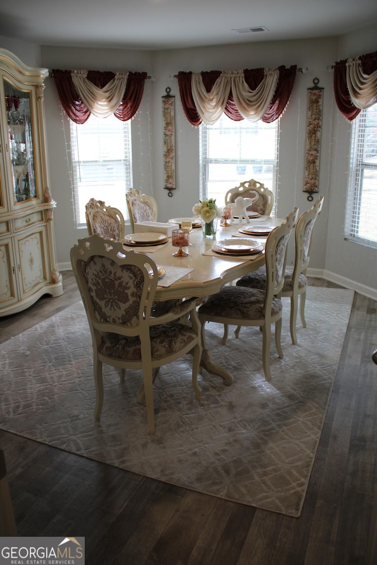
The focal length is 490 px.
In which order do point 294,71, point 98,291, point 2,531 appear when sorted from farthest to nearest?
point 294,71 → point 98,291 → point 2,531

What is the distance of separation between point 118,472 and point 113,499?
196 mm

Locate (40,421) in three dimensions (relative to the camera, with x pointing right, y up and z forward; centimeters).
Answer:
(-87, -81, 289)

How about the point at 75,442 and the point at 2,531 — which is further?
the point at 75,442

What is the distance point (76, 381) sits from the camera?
3.35 m

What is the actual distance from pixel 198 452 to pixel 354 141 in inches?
148

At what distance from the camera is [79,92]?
217 inches

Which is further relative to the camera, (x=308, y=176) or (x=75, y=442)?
(x=308, y=176)

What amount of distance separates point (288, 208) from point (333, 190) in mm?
543

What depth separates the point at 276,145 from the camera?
18.4 ft

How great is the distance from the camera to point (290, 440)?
2.68 m

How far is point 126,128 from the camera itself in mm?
6035

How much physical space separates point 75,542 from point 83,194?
4.58 m

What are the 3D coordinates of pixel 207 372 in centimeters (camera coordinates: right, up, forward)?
(13, -63, 344)

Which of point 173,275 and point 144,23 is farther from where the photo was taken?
point 144,23

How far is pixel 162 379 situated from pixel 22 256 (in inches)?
79.9

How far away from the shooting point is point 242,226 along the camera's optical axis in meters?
4.20

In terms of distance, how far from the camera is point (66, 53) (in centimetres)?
551

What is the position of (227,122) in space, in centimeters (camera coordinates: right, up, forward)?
(46, 188, 577)

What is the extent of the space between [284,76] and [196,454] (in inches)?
164

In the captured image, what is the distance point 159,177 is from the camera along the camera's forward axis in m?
6.25

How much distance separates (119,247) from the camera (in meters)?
2.46

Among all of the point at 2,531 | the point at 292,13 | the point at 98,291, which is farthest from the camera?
the point at 292,13
